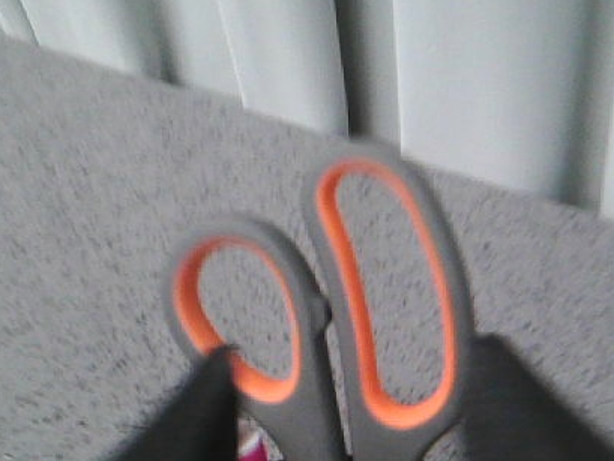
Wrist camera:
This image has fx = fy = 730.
Query: Checking: how far is the point at (209, 460) from the point at (428, 440) in centimetres? Format: JSON
Result: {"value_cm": 9.8}
Query: how far between the point at (394, 9) and the point at (36, 298)
[centimetres] Format: JSON
Result: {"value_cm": 23.4}
Query: What's the spatial distance between the point at (316, 302) and the point at (388, 227) in centimetres? Format: JSON
Result: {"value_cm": 22.3}
Query: The point at (36, 298) closer than 20 cm to the lens? Format: JSON
Result: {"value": false}
Query: Guess how far the point at (273, 235) is from the lens. [centimetres] Format: JSON
Result: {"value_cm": 18.2}
